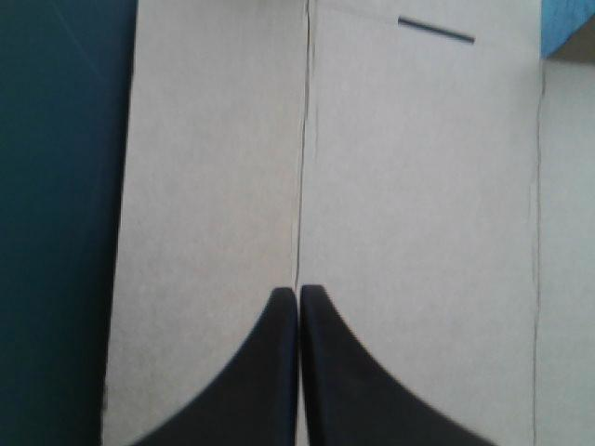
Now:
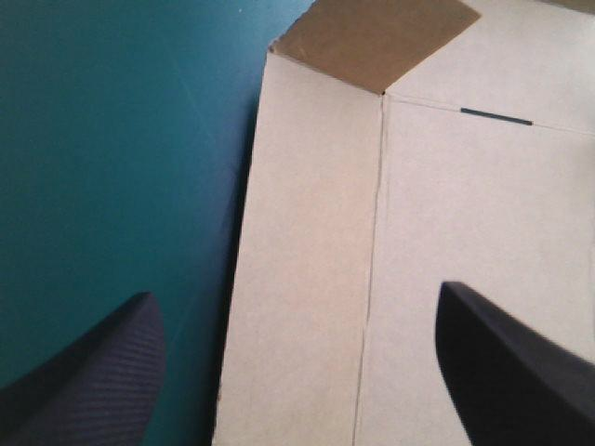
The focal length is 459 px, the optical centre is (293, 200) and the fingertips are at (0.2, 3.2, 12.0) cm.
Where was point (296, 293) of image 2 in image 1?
[205, 256]
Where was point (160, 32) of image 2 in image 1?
out of view
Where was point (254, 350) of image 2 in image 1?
[151, 336]
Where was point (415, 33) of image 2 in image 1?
out of view
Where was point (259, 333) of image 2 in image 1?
[158, 312]
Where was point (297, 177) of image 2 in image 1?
[202, 99]
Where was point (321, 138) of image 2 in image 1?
[231, 47]
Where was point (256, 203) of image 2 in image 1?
[144, 131]
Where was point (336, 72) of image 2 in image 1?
out of view
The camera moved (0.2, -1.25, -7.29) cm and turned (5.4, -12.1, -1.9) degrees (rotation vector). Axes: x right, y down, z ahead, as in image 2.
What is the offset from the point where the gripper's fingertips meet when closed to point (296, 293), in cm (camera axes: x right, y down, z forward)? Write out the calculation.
In image 1: (205, 256)
Lens distortion: small
Without the rotation = (205, 256) rotated by (-5.4, 12.1, 1.9) degrees = (300, 298)
Parallax in y = 298 − 293 = 5 px, too small to triangulate
Depth ≈ 29.4 cm
Right of the camera = (x − centre x) × depth ÷ focal length = (296 − 293) × 29.4 ÷ 459 = 0.2 cm
Down from the camera = (y − centre y) × depth ÷ focal length = (293 − 200) × 29.4 ÷ 459 = 6.0 cm
Offset = (right, down, depth) − fingertips = (0.2, 6.0, 29.4) − (0.2, 3.2, 12.0) = (0.0, 2.8, 17.4) cm
Between the fingers? no
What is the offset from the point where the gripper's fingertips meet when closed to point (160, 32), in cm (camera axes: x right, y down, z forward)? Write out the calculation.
In image 1: out of view, so can't triangulate
Depth ≈ 31.0 cm
Right of the camera = (x − centre x) × depth ÷ focal length = (160 − 293) × 31.0 ÷ 459 = -9.0 cm
Down from the camera = (y − centre y) × depth ÷ focal length = (32 − 200) × 31.0 ÷ 459 = -11.3 cm
Offset = (right, down, depth) − fingertips = (-9.0, -11.3, 31.0) − (0.2, 3.2, 12.0) = (-9.2, -14.5, 19.0) cm
Between the fingers? no
